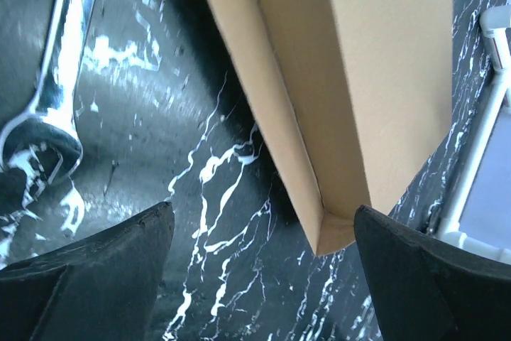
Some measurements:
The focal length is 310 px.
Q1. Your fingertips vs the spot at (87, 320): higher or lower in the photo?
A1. higher

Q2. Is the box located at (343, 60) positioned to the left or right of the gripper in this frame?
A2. right

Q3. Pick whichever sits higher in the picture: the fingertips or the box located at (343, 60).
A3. the box located at (343, 60)

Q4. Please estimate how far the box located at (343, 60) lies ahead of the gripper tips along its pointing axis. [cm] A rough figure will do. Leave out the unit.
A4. 10

